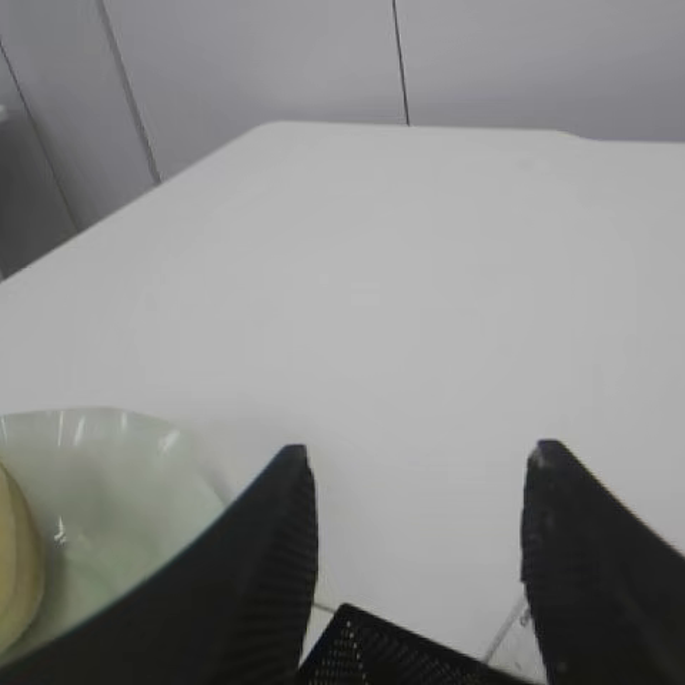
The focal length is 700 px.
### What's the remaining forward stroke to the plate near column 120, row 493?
approximately 0.218 meters

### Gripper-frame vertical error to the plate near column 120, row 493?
0.176 meters down

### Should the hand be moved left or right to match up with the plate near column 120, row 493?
left

